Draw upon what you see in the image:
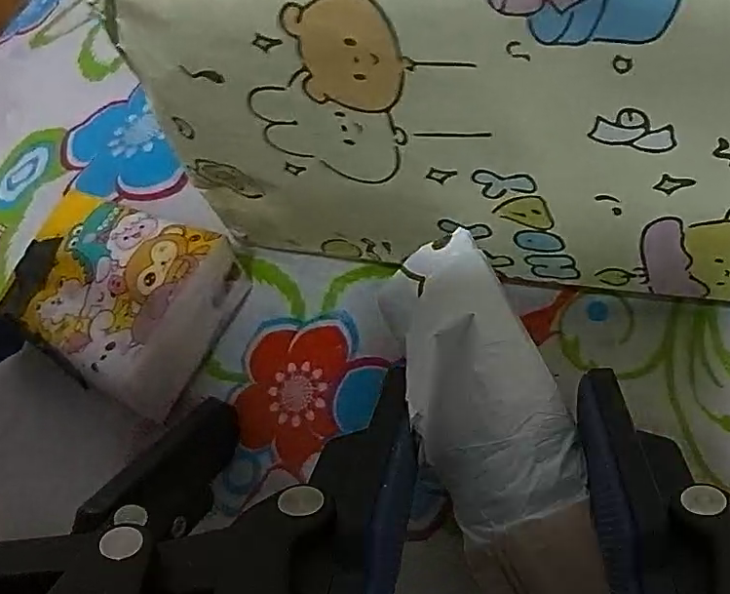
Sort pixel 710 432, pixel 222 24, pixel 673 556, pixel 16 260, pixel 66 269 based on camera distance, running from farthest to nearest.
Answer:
pixel 16 260
pixel 66 269
pixel 710 432
pixel 222 24
pixel 673 556

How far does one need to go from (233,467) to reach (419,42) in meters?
0.111

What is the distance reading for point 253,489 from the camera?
0.468 feet

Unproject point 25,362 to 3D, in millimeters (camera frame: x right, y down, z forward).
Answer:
(-118, 24, 182)

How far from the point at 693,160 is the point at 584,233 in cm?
3.1

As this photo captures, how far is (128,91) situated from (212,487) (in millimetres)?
188

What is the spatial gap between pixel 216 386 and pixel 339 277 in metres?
0.046

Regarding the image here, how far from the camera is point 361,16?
8.5 cm

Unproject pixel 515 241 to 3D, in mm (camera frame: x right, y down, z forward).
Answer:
(33, -12, 129)

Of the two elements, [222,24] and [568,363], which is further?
[568,363]

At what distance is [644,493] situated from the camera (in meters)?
0.077

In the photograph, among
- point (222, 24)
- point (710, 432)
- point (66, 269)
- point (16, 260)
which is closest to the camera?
point (222, 24)

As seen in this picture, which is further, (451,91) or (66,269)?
(66,269)

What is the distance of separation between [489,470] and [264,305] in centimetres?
8.9

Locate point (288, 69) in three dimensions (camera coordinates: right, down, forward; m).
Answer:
(-0.014, -0.039, 0.099)

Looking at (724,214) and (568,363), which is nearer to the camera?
(724,214)

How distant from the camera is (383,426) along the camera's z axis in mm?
102

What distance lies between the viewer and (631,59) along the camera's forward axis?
0.260ft

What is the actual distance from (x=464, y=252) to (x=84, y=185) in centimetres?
16.9

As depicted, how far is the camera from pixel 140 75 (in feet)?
0.370

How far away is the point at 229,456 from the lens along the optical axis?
0.146 meters

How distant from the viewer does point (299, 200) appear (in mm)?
135

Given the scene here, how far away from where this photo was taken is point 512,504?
0.100 meters
